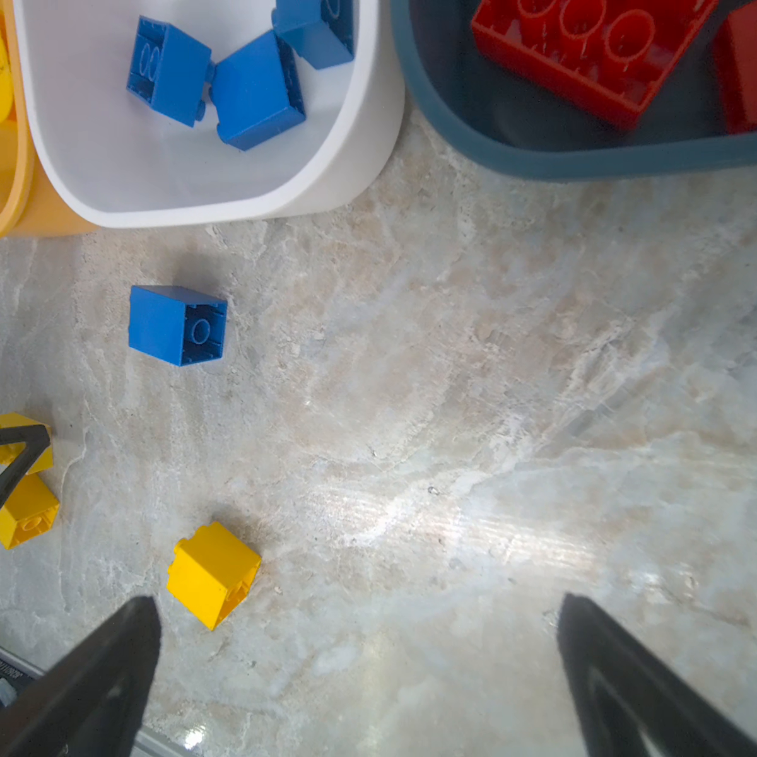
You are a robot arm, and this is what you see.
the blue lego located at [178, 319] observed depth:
8 in
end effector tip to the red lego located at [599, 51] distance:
7 in
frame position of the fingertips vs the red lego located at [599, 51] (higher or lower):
lower
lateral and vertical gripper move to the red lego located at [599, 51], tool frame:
right by 3 in and up by 4 in
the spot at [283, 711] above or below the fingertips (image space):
below
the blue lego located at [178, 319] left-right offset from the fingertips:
left by 3 in
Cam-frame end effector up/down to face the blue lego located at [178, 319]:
up
